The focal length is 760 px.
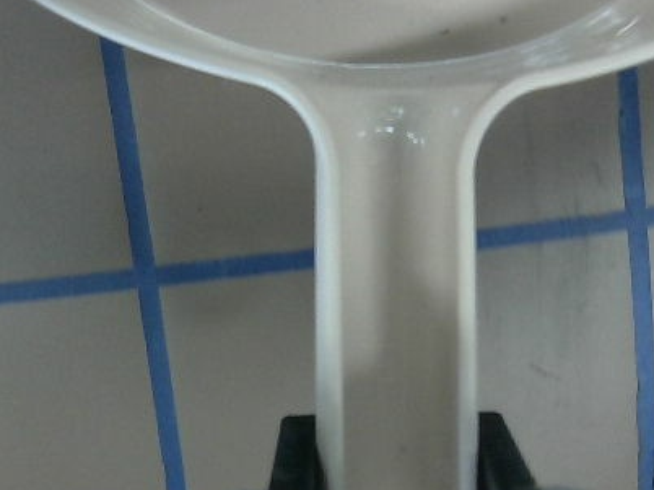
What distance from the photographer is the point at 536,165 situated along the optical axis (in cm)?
36.5

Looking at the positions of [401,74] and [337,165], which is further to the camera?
[401,74]

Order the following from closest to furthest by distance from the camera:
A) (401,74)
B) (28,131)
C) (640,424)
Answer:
(401,74)
(28,131)
(640,424)

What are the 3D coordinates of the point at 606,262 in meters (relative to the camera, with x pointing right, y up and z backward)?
(0.137, -0.009, -0.372)

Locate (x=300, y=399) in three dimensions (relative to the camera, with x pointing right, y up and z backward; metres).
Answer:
(-0.013, -0.076, -0.373)

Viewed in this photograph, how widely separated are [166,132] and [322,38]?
18.7 cm

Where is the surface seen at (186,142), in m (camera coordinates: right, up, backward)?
(-0.065, 0.048, -0.356)

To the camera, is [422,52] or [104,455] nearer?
[422,52]

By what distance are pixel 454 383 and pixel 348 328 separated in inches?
0.83

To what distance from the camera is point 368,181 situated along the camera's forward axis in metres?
0.140

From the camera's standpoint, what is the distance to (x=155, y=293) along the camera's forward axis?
0.363m

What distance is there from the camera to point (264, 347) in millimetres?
369

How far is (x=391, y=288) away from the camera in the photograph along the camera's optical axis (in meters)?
0.138

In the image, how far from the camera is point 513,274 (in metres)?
0.371

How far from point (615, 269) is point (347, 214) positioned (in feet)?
0.896

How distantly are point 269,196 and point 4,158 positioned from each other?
123 mm

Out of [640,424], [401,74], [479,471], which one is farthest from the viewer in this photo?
[640,424]

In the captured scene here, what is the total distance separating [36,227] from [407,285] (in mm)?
266

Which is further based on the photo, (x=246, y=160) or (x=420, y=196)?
(x=246, y=160)

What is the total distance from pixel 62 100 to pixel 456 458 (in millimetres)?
282

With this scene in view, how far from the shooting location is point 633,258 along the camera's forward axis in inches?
14.69

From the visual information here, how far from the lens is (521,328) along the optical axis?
14.73 inches

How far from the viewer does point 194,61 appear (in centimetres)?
14.0
